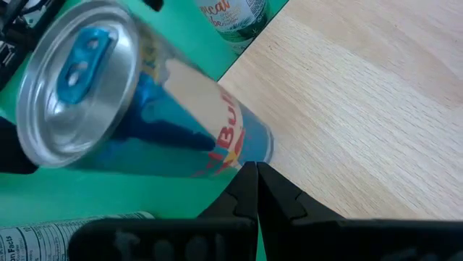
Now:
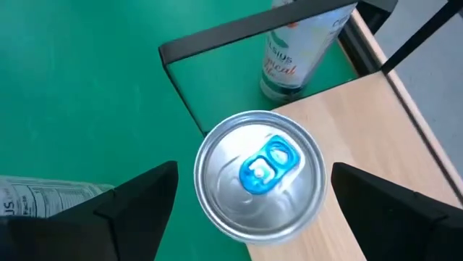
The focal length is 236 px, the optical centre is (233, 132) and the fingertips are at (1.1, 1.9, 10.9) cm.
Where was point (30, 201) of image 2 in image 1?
[17, 239]
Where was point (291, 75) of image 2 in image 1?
[229, 8]
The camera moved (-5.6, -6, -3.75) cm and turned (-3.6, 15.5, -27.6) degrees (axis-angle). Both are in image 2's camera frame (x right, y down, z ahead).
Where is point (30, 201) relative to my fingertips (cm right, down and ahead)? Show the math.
Match in image 1: (17, 239)
Lens distortion: small
Without the rotation = (17, 239) rotated by (3.6, -15.5, 27.6) degrees = (-175, 88)
Disparity in x = -175 − 30 = -205 px
Pixels from centre = -175 − 233 = -408 px
Depth = (focal length × move right − pixels from centre × move ahead) / disparity = (236 × (-5.6) − (-408) × (-3.75)) / (-205) = (-1321.6 − 1530) / (-205) = -2851.6 / (-205) = 13.9 cm
Right of the camera ≈ -12.1 cm
Down from the camera ≈ 4.2 cm
From the fingertips = (right, down, depth) − fingertips = (-12.1, 4.2, 13.9) − (1.1, 1.9, 10.9) = (-13.2, 2.3, 3.0) cm
Between the fingers? no
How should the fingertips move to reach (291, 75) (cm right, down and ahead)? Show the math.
Match in image 1: (229, 8)
Lens distortion: small
Without the rotation = (229, 8) rotated by (3.6, -15.5, 27.6) degrees = (230, -14)
Disparity in y = -14 − 75 = -89 px
Pixels from centre = -14 − 132 = -146 px
Depth = (focal length × move down − pixels from centre × move ahead) / disparity = (236 × (-6) − (-146) × (-3.75)) / (-89) = (-1416 − 547.5) / (-89) = -1963.5 / (-89) = 22.1 cm
Right of the camera = (x − centre x) × depth / focal length = (291 − 233) × 22.1 / 236 = 5.4 cm
Down from the camera = (y − centre y) × depth / focal length = (75 − 132) × 22.1 / 236 = -5.3 cm
From the fingertips = (right, down, depth) − fingertips = (5.4, -5.3, 22.1) − (1.1, 1.9, 10.9) = (4.3, -7.2, 11.2) cm
Between the fingers? no
